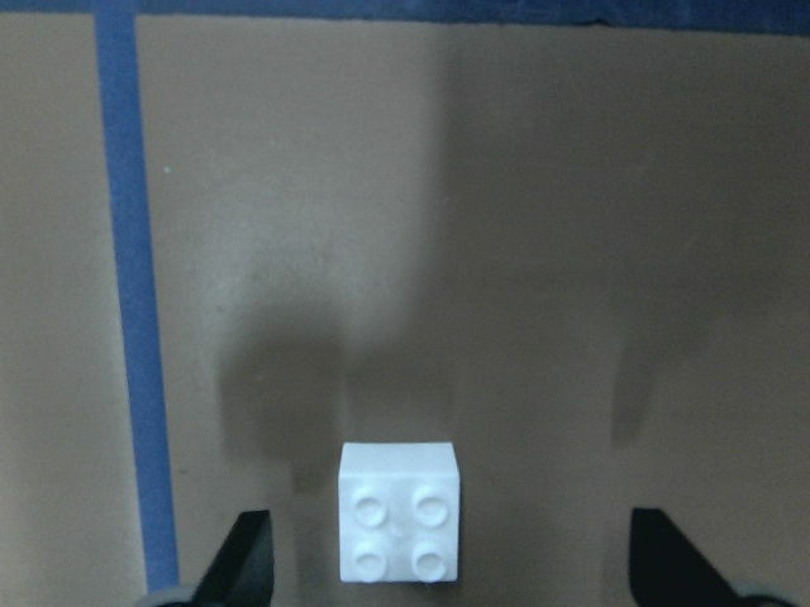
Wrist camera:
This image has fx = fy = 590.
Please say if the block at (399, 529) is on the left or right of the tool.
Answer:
left
